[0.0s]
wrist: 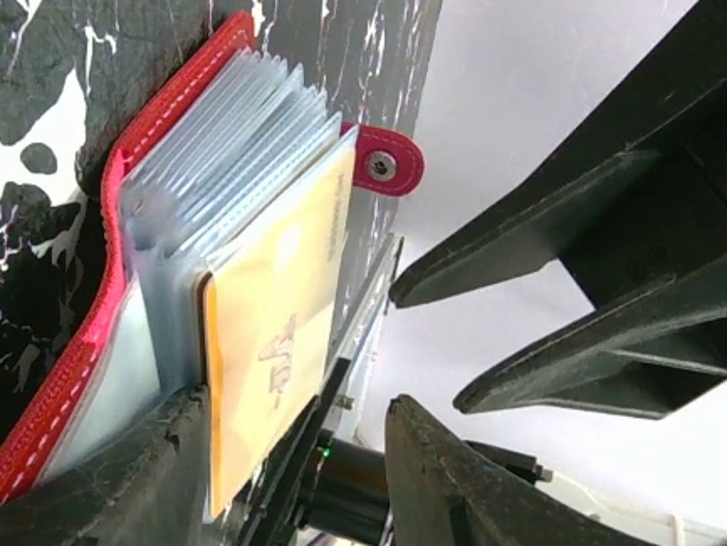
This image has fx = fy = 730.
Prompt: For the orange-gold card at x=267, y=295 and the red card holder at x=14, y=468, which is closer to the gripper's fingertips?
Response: orange-gold card

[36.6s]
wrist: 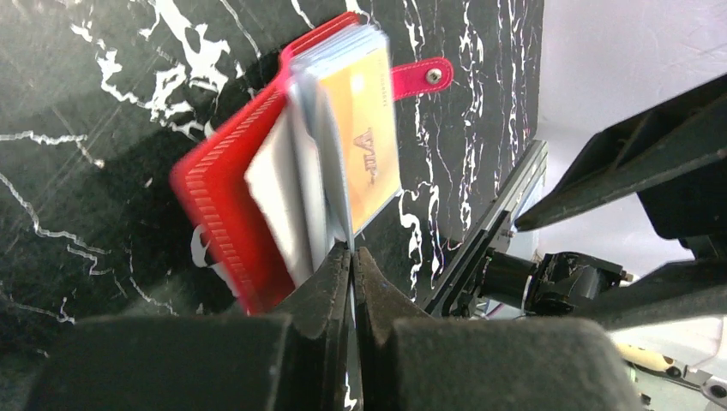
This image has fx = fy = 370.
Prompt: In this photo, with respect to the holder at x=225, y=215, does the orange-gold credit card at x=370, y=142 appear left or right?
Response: right

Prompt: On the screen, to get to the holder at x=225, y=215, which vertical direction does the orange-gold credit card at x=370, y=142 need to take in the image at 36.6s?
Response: down

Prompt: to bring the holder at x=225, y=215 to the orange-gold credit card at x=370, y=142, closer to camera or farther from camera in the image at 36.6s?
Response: farther

